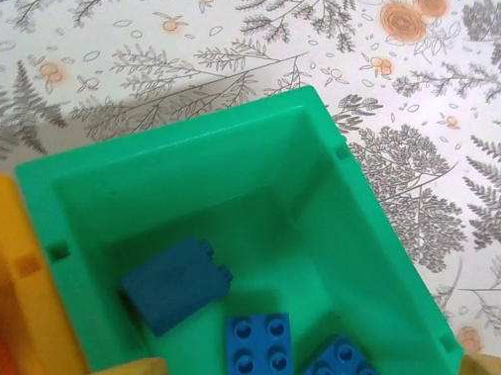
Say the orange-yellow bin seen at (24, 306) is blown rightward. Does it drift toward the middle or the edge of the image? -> The middle
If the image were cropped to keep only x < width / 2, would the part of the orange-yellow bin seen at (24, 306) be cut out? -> No
